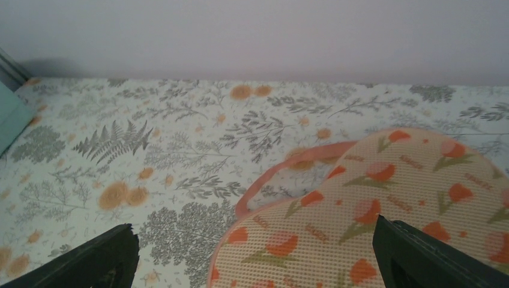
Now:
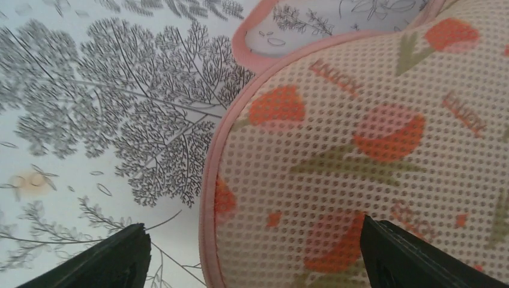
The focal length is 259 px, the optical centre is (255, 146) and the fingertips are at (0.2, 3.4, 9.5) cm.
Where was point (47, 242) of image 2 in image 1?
out of view
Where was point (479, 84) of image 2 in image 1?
[323, 219]
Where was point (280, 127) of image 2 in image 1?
[238, 244]
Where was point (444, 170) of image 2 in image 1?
[308, 260]
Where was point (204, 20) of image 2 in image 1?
[229, 197]
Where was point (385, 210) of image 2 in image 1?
[281, 280]
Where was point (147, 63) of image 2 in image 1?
[203, 220]
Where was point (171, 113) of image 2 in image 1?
[211, 243]
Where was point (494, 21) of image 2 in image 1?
[331, 190]
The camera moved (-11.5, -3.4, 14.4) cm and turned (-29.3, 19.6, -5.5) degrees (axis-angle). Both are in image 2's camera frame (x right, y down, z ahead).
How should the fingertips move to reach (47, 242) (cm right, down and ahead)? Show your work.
Same point in image 1: out of view, so can't triangulate
Depth by eye ≈ 12.7 cm
Right of the camera ≈ -10.4 cm
Down from the camera ≈ 4.8 cm
From the fingertips = (right, down, depth) - fingertips = (-10.4, 4.8, 12.7) - (0.2, 3.4, 9.5) = (-10.6, 1.4, 3.2) cm
If I closed now, would that point be between the fingertips? no
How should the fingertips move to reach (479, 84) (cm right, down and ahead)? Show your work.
Same point in image 1: (323, 219)
Lens distortion: small
Without the rotation = (323, 219) rotated by (29.3, -19.6, 5.5) degrees = (230, 84)
Disparity in x = 230 - 479 = -249 px
Pixels from centre = 230 - 255 = -25 px
Depth = (focal length * move right - pixels from centre * move ahead) / disparity = (259 * (-11.5) - (-25) * 14.4) / (-249) = (-2978.5 - (-360)) / (-249) = -2618.5 / (-249) = 10.5 cm
Right of the camera = (x - centre x) * depth / focal length = (479 - 255) * 10.5 / 259 = 9.1 cm
Down from the camera = (y - centre y) * depth / focal length = (84 - 146) * 10.5 / 259 = -2.5 cm
From the fingertips = (right, down, depth) - fingertips = (9.1, -2.5, 10.5) - (0.2, 3.4, 9.5) = (8.9, -5.9, 1.0) cm
If I closed now, would that point be between the fingertips? no
